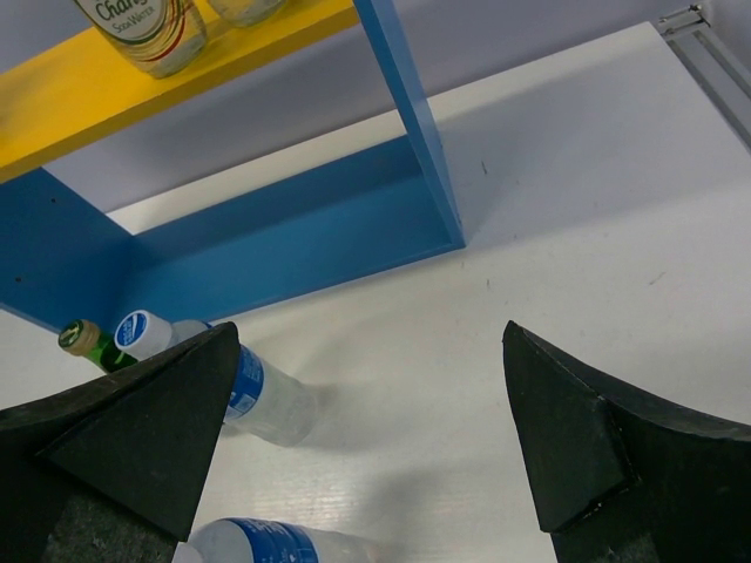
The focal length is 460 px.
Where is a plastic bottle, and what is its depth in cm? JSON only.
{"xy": [272, 405], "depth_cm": 39.3}
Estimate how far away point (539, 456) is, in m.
0.113
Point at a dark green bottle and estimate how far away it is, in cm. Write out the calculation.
Location: (82, 339)
Endpoints: (90, 360), (106, 334)
Apparent span = √((106 - 90)² + (360 - 334)²) = 31 px
Actual span ≈ 2.3 cm
Distance from the camera = focal length · actual span / apparent span = 460 · 2.3 / 31 = 34.1 cm
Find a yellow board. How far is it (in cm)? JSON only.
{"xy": [76, 93], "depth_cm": 38.5}
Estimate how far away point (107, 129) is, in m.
0.343
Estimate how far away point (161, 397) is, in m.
0.100
